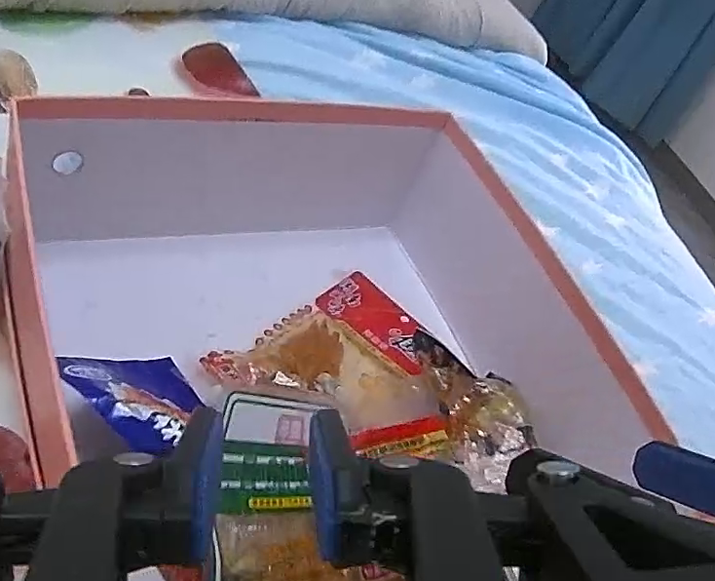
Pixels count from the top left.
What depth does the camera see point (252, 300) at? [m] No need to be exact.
approx. 0.48 m

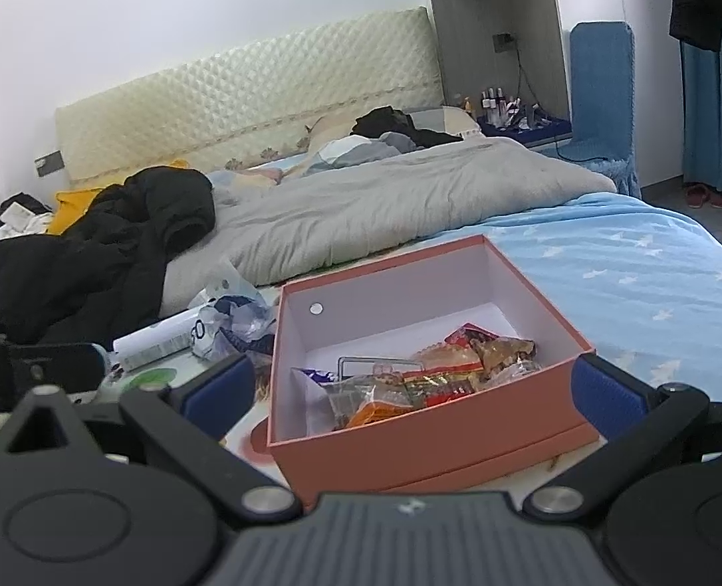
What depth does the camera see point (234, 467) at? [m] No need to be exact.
approx. 0.07 m

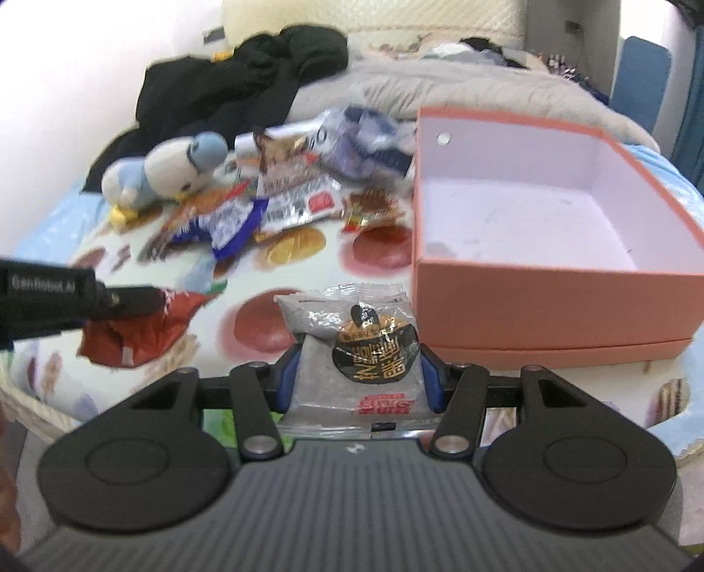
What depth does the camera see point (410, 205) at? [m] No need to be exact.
approx. 0.45 m

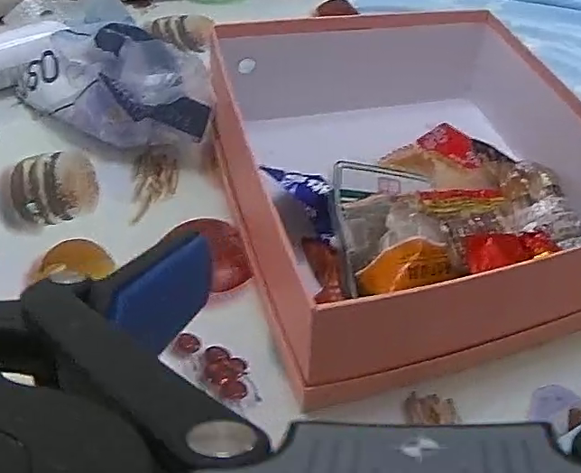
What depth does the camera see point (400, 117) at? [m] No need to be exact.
approx. 0.72 m

